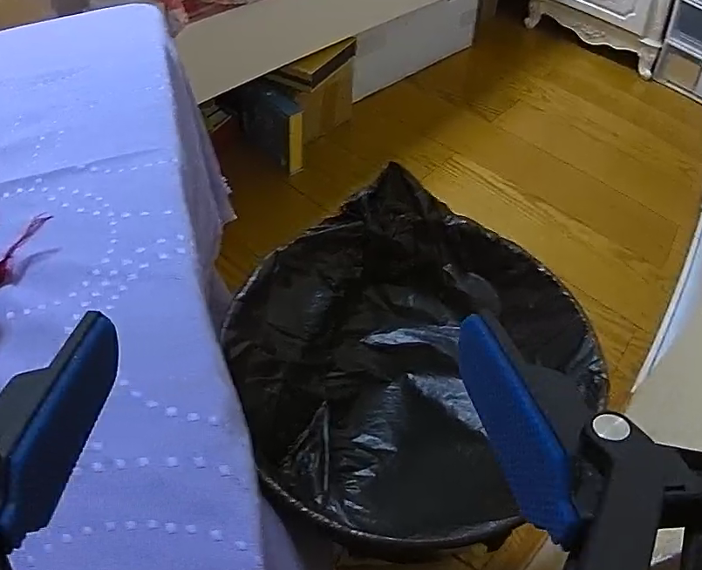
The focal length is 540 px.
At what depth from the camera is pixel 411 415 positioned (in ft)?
1.379

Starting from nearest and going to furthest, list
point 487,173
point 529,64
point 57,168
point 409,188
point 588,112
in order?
point 57,168, point 409,188, point 487,173, point 588,112, point 529,64

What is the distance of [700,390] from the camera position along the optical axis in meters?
0.434

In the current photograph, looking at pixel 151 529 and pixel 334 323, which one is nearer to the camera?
pixel 151 529

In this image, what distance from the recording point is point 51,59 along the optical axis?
0.344 meters

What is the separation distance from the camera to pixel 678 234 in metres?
1.127

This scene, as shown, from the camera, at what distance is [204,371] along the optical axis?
0.194m

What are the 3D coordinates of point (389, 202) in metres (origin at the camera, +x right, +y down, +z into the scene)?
(0.031, -0.065, 0.427)

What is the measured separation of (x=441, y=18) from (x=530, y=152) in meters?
0.496

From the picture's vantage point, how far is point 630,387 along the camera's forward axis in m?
0.876

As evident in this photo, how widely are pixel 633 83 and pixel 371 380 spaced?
1.682 meters

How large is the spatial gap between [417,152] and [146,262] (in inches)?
43.50

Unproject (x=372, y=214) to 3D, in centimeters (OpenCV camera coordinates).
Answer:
(1.8, -5.6, 42.8)

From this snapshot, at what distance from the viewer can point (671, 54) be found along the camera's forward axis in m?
1.529

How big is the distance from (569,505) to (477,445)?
0.331m

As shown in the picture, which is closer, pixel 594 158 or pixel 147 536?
pixel 147 536

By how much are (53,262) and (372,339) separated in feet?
0.910

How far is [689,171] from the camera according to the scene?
1288mm

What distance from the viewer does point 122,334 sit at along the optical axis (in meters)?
0.200

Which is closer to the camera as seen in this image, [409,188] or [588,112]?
[409,188]

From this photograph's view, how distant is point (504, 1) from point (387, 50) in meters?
0.932

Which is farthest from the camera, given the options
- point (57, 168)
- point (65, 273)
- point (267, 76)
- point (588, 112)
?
point (588, 112)

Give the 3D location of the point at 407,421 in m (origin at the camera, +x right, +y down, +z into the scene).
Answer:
(0.046, 0.109, 0.419)
